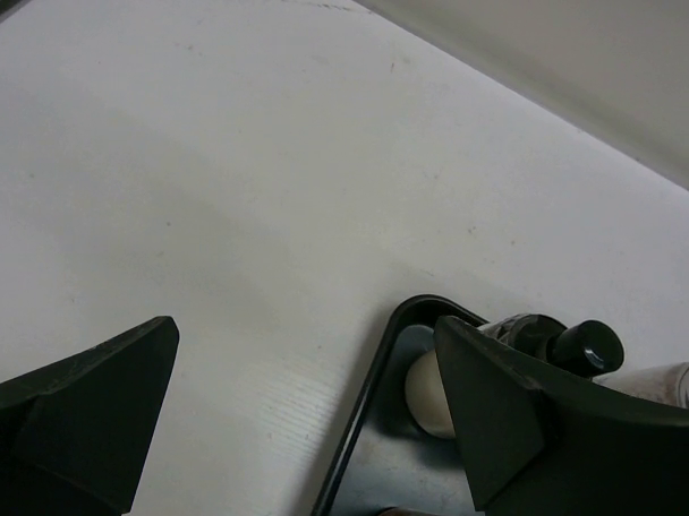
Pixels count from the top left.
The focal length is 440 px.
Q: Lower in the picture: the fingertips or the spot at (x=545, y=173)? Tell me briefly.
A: The fingertips are lower in the picture.
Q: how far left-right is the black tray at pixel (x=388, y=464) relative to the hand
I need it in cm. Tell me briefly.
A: 5.2 centimetres right, roughly.
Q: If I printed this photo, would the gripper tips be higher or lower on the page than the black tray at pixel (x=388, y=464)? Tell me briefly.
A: In the photo, the gripper tips appear higher than the black tray at pixel (x=388, y=464).
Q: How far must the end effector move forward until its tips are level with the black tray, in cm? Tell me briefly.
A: Approximately 0.9 centimetres.
